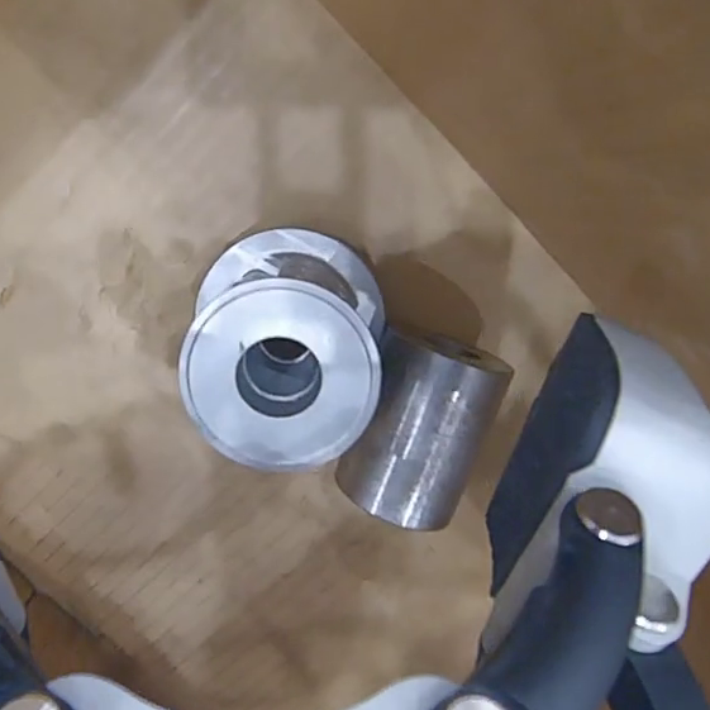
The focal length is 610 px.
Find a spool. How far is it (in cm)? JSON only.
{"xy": [296, 401], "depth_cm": 14.2}
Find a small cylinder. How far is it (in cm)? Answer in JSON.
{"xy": [409, 466], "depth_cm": 16.5}
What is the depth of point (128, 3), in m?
0.179
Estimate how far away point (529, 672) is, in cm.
6.3
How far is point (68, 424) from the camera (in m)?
0.212
